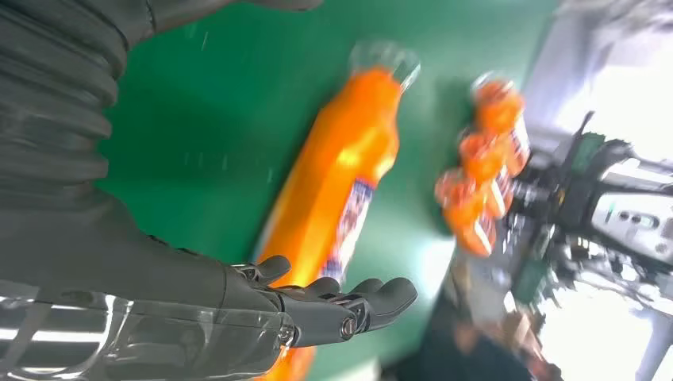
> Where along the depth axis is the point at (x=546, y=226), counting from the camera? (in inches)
Estimated at 30 inches.
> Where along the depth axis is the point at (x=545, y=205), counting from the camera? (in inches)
Estimated at 30 inches.
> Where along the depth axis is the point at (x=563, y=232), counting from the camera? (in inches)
Estimated at 29 inches.
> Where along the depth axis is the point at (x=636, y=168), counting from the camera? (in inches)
Estimated at 27 inches.
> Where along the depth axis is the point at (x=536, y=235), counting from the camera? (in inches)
Estimated at 31 inches.
